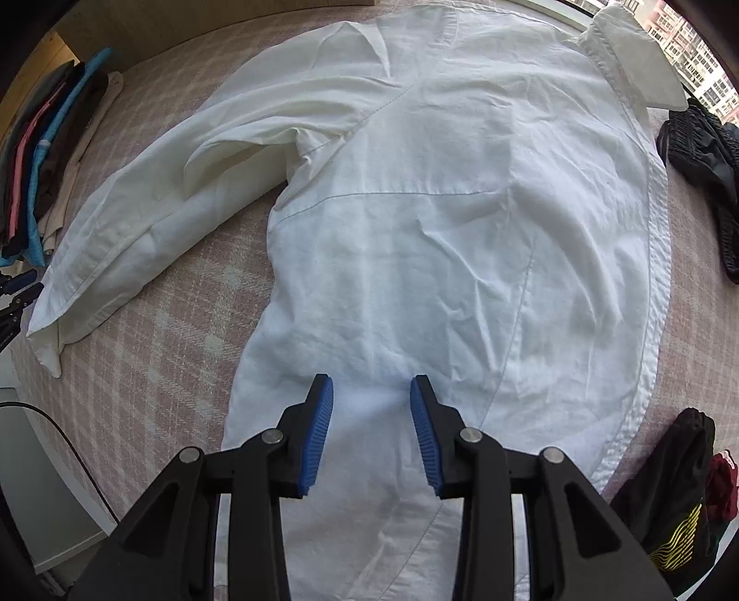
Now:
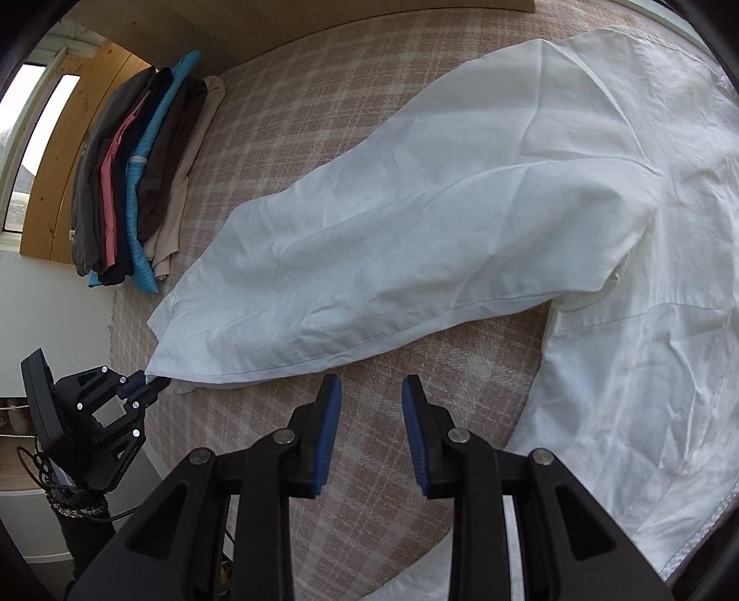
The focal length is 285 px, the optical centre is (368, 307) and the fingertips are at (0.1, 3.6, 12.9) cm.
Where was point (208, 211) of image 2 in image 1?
[87, 189]
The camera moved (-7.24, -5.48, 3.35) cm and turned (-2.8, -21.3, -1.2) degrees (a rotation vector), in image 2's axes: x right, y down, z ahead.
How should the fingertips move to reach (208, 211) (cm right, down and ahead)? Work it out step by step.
Match in image 1: (87, 189)
Lens distortion: too large to triangulate
Depth by eye ≈ 24.0 cm
Right of the camera ≈ -15.9 cm
Down from the camera ≈ -9.6 cm
Offset = (right, down, depth) - fingertips = (-15.9, -9.6, 24.0) - (0.1, 3.6, 12.9) = (-16.0, -13.2, 11.1) cm
Would closing now pinch that exact spot? no
